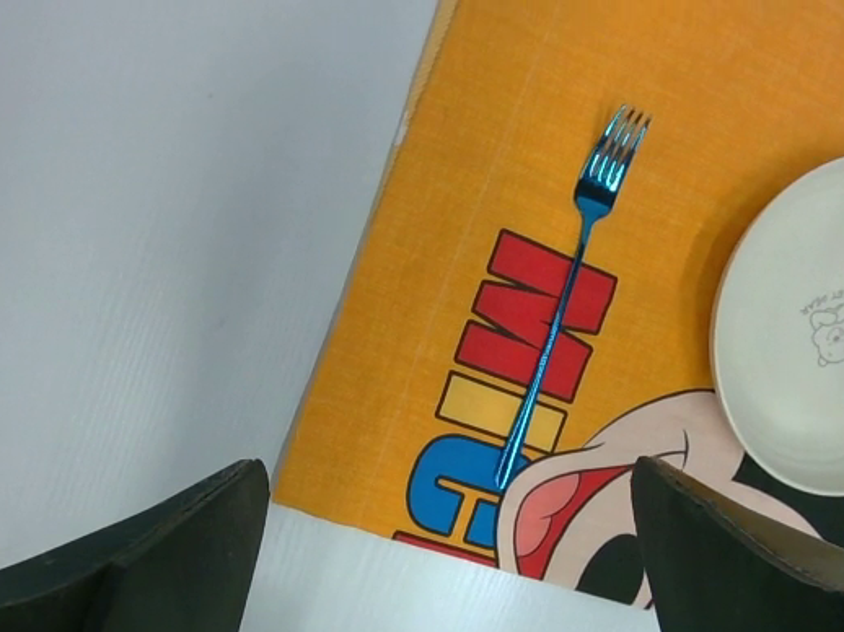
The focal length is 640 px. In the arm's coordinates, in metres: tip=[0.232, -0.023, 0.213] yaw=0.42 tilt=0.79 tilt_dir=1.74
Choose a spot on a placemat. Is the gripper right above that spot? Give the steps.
Placemat: at (766, 90)
Going straight down, the gripper lands at: (366, 389)
Offset right in the picture ~ 0.227 m
Offset up in the picture ~ 0.163 m
Picture right, in the arm's axes = (cos(yaw), sin(yaw)) = (cos(0.42), sin(0.42)) = (0.913, 0.408)
Picture up, in the arm's axes = (-sin(yaw), cos(yaw)) = (-0.408, 0.913)
Move = offset right * picture right + offset up * picture up = 0.227 * (0.913, 0.408) + 0.163 * (-0.408, 0.913) = (0.141, 0.241) m
Goal = tip + move = (0.232, -0.023) + (0.141, 0.241) = (0.373, 0.218) m
Length of the move = sqrt(0.141**2 + 0.241**2) = 0.279 m
Lined up (within 0.02 m)? 0.279 >= 0.02, so no
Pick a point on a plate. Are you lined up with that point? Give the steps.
Plate: at (835, 341)
Going straight down, the gripper lands at: (366, 389)
Offset right in the picture ~ 0.286 m
Offset up in the picture ~ 0.021 m
Picture right, in the arm's axes = (cos(yaw), sin(yaw)) = (cos(0.42), sin(0.42)) = (0.913, 0.408)
Picture up, in the arm's axes = (-sin(yaw), cos(yaw)) = (-0.408, 0.913)
Move = offset right * picture right + offset up * picture up = 0.286 * (0.913, 0.408) + 0.021 * (-0.408, 0.913) = (0.253, 0.136) m
Goal = tip + move = (0.232, -0.023) + (0.253, 0.136) = (0.485, 0.113) m
Length of the move = sqrt(0.253**2 + 0.136**2) = 0.287 m
Lined up (within 0.02 m)? 0.287 >= 0.02, so no
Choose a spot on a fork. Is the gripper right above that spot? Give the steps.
Fork: at (600, 183)
Going straight down, the gripper lands at: (366, 389)
Offset right in the picture ~ 0.129 m
Offset up in the picture ~ 0.109 m
Picture right, in the arm's axes = (cos(yaw), sin(yaw)) = (cos(0.42), sin(0.42)) = (0.913, 0.408)
Picture up, in the arm's axes = (-sin(yaw), cos(yaw)) = (-0.408, 0.913)
Move = offset right * picture right + offset up * picture up = 0.129 * (0.913, 0.408) + 0.109 * (-0.408, 0.913) = (0.073, 0.152) m
Goal = tip + move = (0.232, -0.023) + (0.073, 0.152) = (0.305, 0.129) m
Length of the move = sqrt(0.073**2 + 0.152**2) = 0.169 m
Lined up (within 0.02 m)? 0.169 >= 0.02, so no
